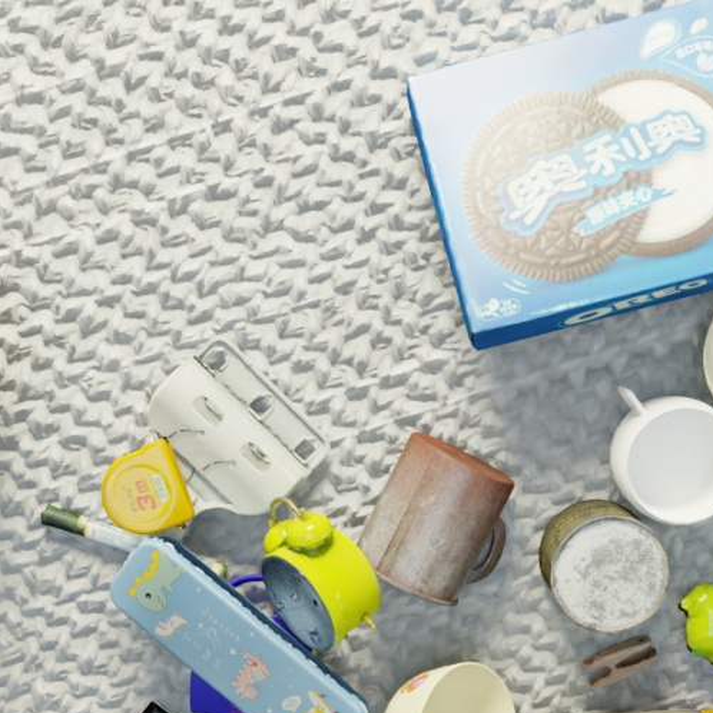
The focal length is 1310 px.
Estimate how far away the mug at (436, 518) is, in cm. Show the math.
Edges: (472, 455), (402, 591)
True span parallel to the image plane ≈ 11.5 cm
Apparent span = √((472 - 402)² + (591 - 455)²) = 153 px
Distance from the camera = focal length · true span / apparent span = 1310 · 11.5 / 153 = 98.5 cm
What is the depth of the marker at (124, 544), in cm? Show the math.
Edges: (41, 511), (228, 573)
True span parallel to the image plane ≈ 15.2 cm
Apparent span = √((228 - 41)² + (573 - 511)²) = 197 px
Distance from the camera = focal length · true span / apparent span = 1310 · 15.2 / 197 = 101.1 cm
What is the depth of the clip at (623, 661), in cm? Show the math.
Edges: (587, 677), (654, 645)
True span parallel to the image plane ≈ 5.9 cm
Apparent span = √((654 - 587)² + (677 - 645)²) = 74 px
Distance from the camera = focal length · true span / apparent span = 1310 · 5.9 / 74 = 104.4 cm
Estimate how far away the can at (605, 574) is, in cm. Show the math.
Edges: (604, 499), (604, 632)
True span parallel to the image plane ≈ 10.1 cm
Apparent span = 632 - 499 = 133 px
Distance from the camera = focal length · true span / apparent span = 1310 · 10.1 / 133 = 99.5 cm
